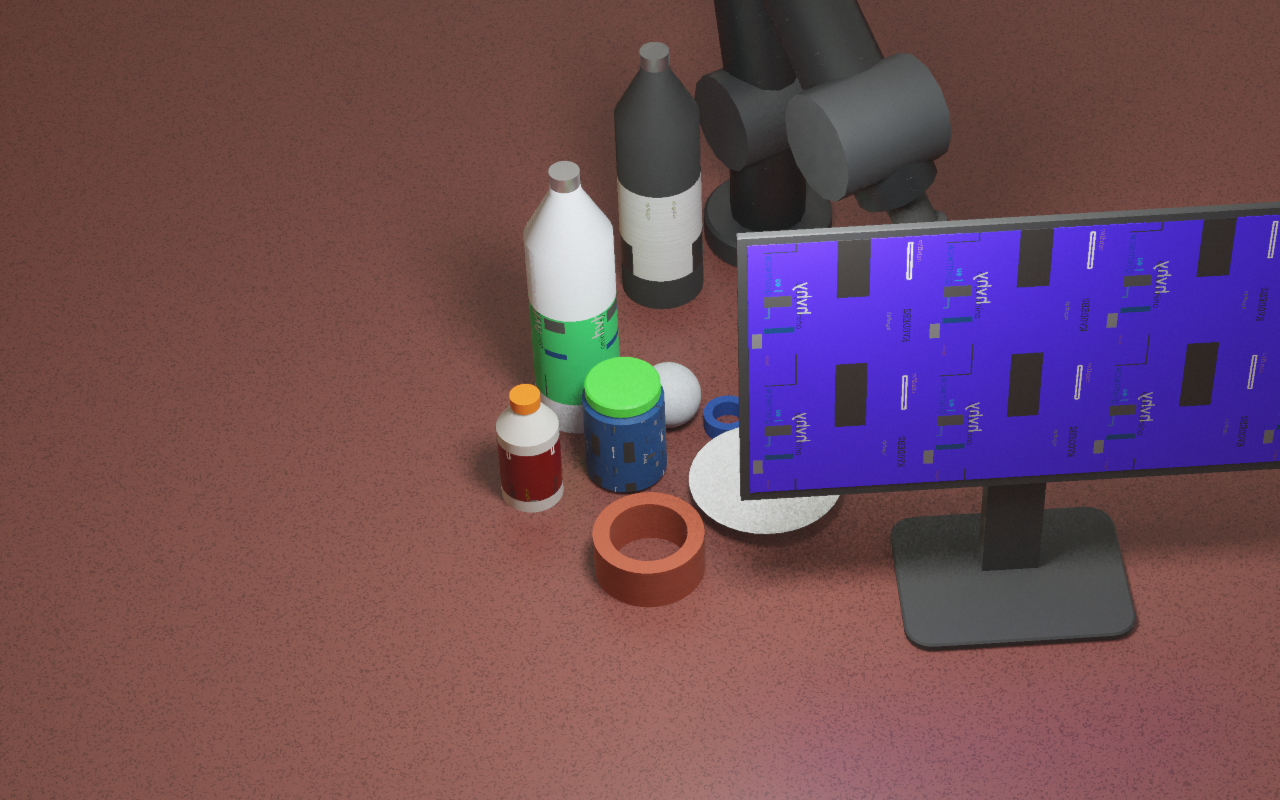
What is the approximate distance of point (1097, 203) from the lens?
3.185 metres

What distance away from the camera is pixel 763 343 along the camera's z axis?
254.5 centimetres

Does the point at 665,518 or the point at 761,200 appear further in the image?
the point at 761,200

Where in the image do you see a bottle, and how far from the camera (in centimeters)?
[659,185], 296.4 centimeters

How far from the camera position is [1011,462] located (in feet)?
8.743

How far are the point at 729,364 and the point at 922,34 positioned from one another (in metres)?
0.613

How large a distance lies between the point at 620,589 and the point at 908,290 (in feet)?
1.496

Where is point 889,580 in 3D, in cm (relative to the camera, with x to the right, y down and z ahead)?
(24.2, 17.5, 279.0)

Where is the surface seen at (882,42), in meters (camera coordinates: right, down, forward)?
(0.287, -0.423, 3.410)

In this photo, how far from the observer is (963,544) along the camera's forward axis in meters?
2.807

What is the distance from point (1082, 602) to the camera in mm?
2747

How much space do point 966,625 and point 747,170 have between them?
59.8 centimetres

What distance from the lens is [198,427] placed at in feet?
9.764

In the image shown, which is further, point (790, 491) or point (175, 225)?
point (175, 225)

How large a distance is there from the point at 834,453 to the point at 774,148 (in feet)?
1.592

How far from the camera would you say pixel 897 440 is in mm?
2637

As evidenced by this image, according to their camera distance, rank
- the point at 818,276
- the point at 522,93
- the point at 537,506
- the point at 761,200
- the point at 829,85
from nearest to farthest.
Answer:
the point at 818,276 → the point at 829,85 → the point at 537,506 → the point at 761,200 → the point at 522,93

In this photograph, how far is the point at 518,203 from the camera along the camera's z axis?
3.218 meters
